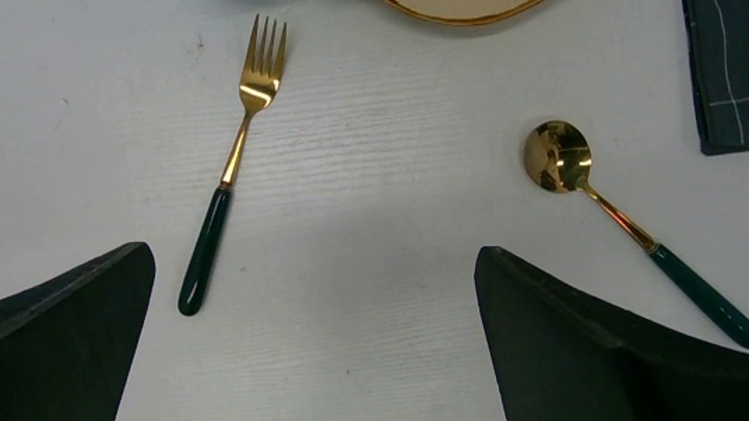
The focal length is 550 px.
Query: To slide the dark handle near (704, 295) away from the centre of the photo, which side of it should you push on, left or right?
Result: Left
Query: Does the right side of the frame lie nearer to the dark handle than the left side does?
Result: Yes
